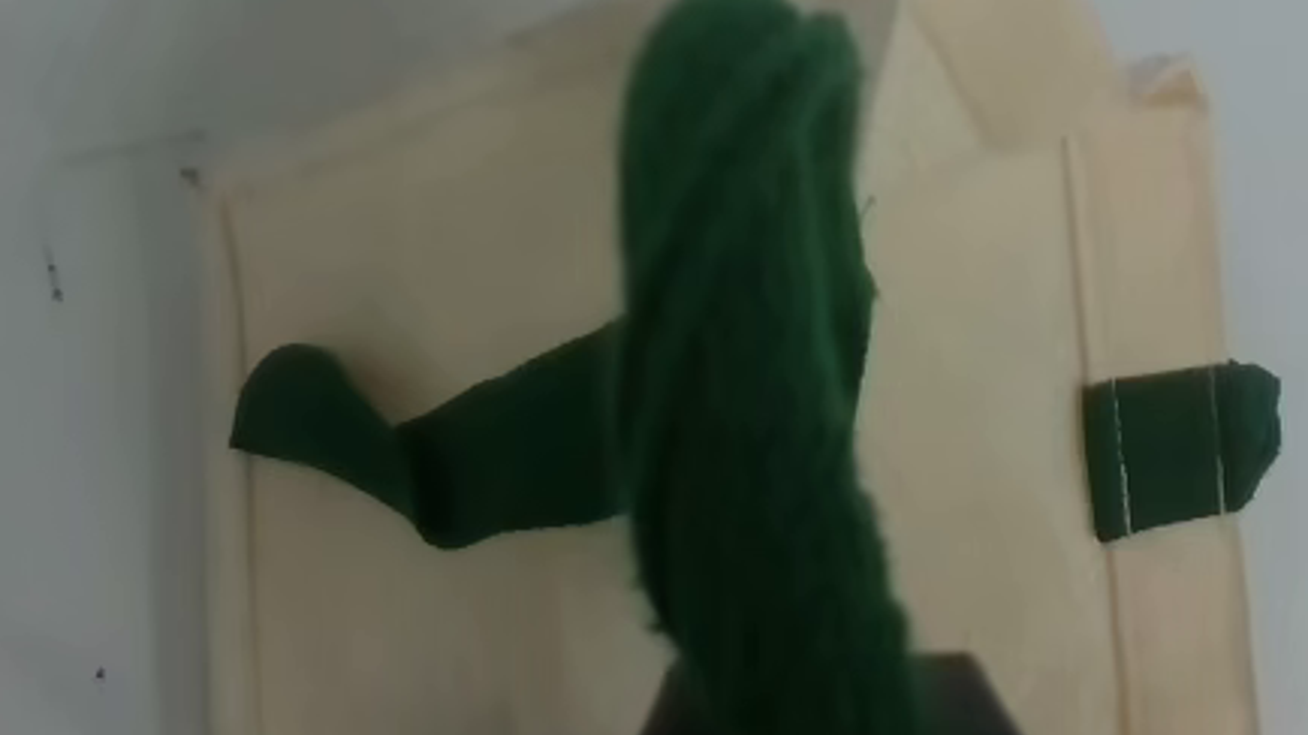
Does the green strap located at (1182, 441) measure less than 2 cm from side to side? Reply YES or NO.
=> NO
